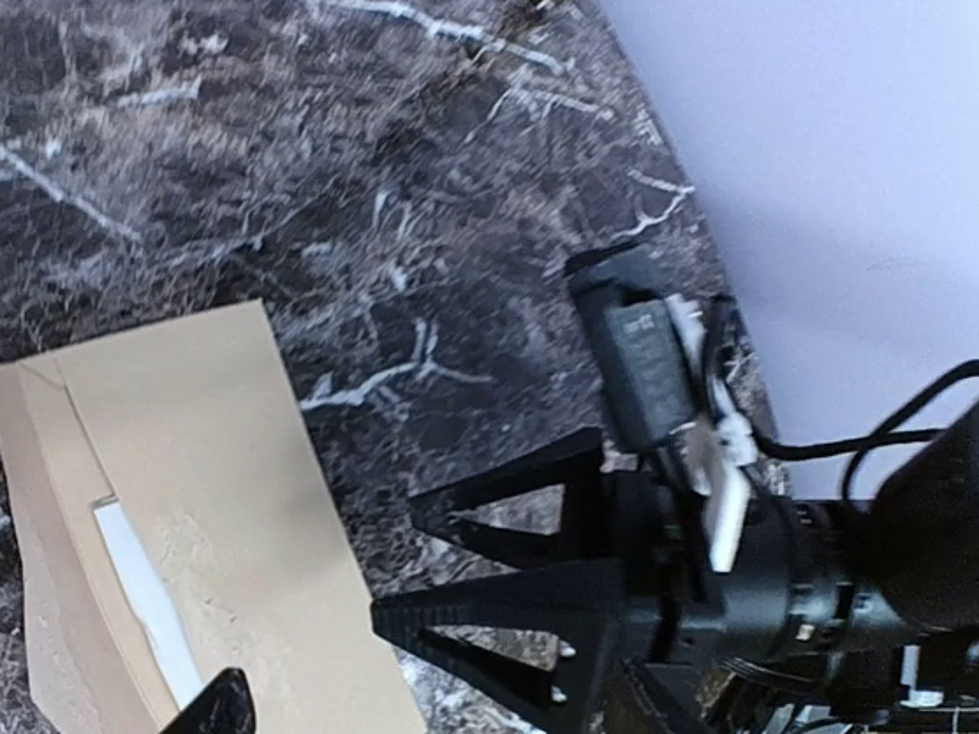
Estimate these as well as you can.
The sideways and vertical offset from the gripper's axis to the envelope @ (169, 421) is 10.2 centimetres to the left and 2.1 centimetres down.
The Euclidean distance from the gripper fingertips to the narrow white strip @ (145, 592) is 15.7 centimetres.
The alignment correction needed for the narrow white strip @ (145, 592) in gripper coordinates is 10.7 centimetres to the left and 7.1 centimetres down.
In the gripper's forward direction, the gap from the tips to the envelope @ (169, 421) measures 13.6 centimetres.
